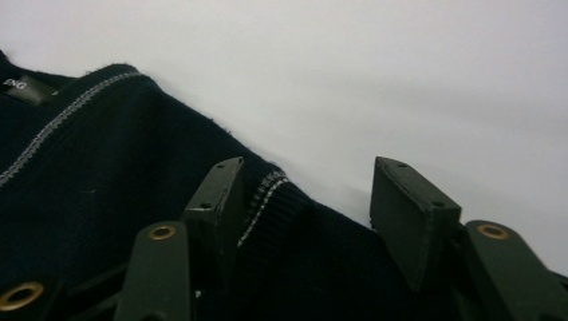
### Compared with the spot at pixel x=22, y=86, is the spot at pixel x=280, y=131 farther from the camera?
nope

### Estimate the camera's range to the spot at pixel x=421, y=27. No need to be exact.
roughly 165 mm

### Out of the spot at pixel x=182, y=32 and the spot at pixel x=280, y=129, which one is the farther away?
the spot at pixel x=182, y=32

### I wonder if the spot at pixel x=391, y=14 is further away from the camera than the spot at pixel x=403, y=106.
yep

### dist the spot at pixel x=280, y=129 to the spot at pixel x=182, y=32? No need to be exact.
roughly 114 mm

